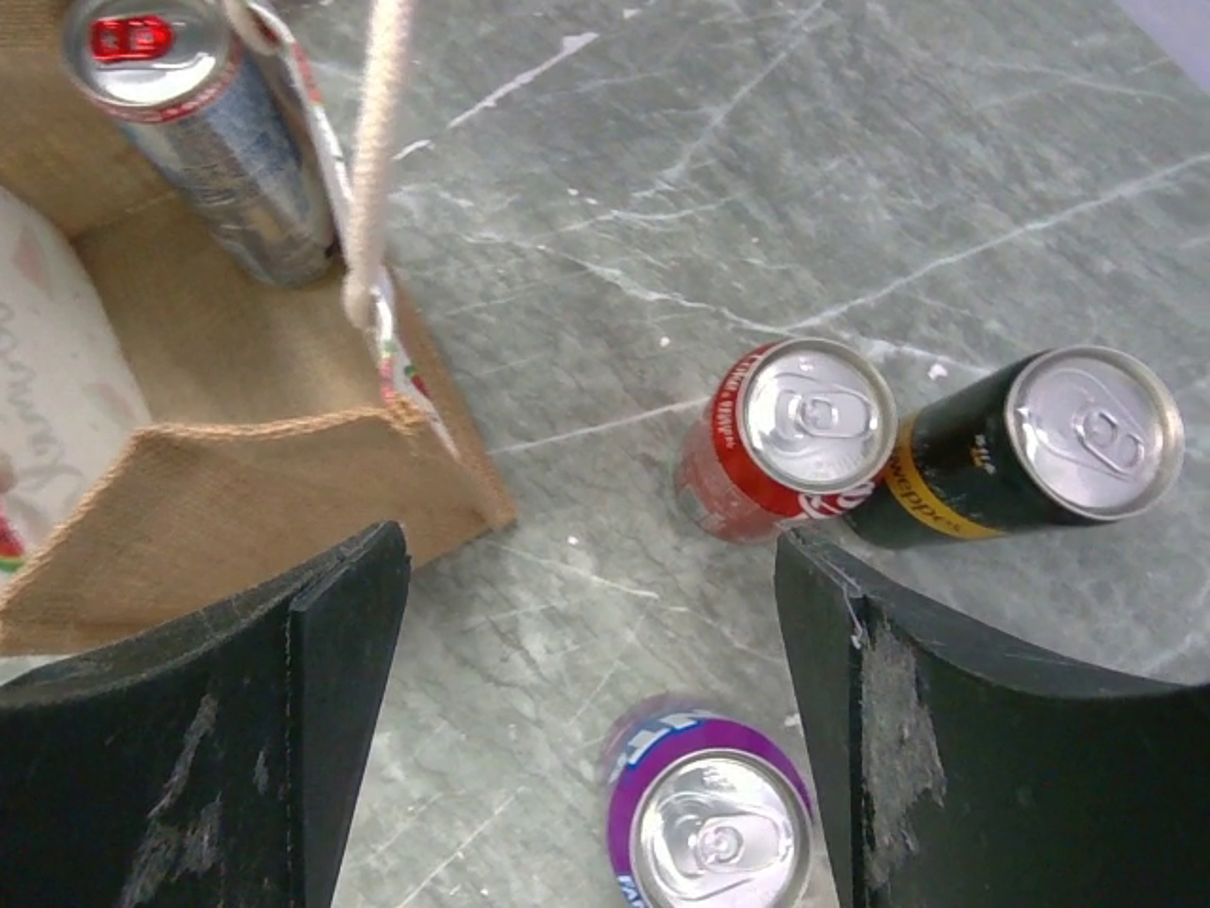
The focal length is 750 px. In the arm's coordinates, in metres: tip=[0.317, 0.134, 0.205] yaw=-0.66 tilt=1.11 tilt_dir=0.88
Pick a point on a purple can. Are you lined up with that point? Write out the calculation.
Purple can: pixel (717, 842)
Spot straight below the gripper: (580, 583)
Gap right in the image ≈ 0.038 m
Gap up in the image ≈ -0.080 m
Image right, in the arm's axes = (cos(yaw), sin(yaw)) = (cos(-0.66), sin(-0.66)) = (0.790, -0.613)
Image up, in the arm's axes = (-sin(yaw), cos(yaw)) = (0.613, 0.790)
Move = gap right × image right + gap up × image up = 0.038 × (0.790, -0.613) + (-0.080) × (0.613, 0.790) = (-0.019, -0.086) m
Target = tip + move = (0.317, 0.134) + (-0.019, -0.086) = (0.298, 0.048) m
Distance to move = √((-0.019)² + (-0.086)²) = 0.088 m
Lined up (within 0.02 m)? 0.088 ≥ 0.02, so no
